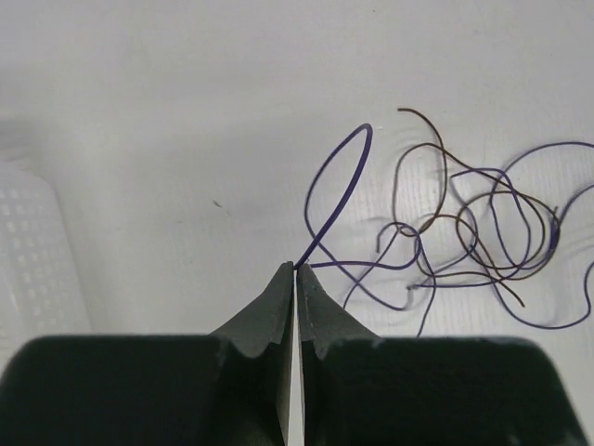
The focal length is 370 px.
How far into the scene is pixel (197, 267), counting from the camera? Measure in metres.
I'd say 0.292 metres.

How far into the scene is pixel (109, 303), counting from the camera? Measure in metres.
I'd say 0.304 metres.

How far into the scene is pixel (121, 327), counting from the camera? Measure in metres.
I'd say 0.305 metres.

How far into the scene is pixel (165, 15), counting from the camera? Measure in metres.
I'd say 0.272 metres.

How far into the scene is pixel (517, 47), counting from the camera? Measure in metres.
I'd say 0.249 metres.

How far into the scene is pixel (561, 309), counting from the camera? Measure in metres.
I'd say 0.266 metres.

